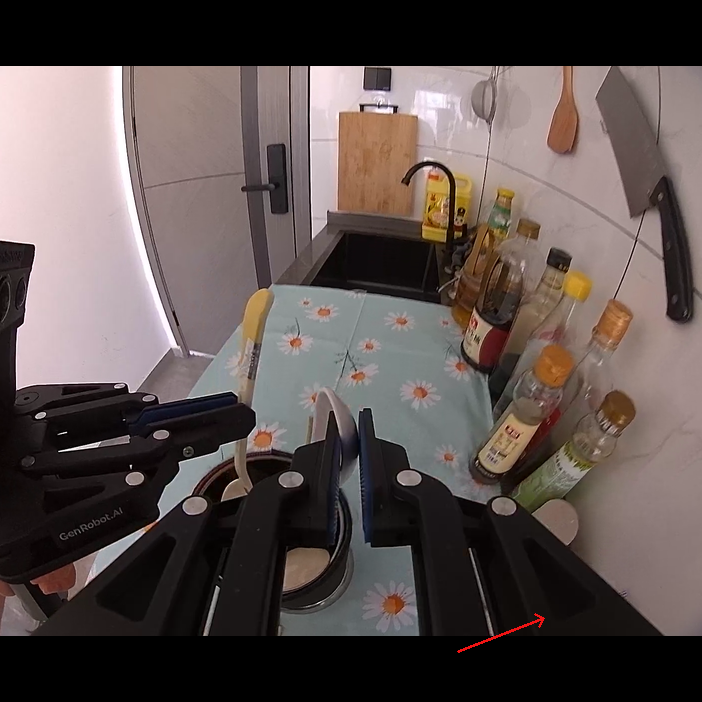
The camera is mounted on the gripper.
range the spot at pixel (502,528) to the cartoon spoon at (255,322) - 12.3 centimeters
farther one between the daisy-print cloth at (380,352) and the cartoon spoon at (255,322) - the daisy-print cloth
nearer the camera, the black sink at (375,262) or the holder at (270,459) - the holder
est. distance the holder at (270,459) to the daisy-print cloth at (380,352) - 35.1 centimeters
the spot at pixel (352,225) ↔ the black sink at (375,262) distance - 15.5 centimeters
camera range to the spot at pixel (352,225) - 101.5 centimeters
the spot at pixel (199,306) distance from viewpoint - 148.4 centimeters
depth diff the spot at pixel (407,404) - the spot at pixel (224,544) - 37.6 centimeters
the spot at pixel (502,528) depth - 5.8 centimeters
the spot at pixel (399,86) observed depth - 68.9 centimeters
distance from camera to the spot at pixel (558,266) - 30.1 centimeters
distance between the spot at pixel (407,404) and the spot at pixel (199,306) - 140.4 centimeters
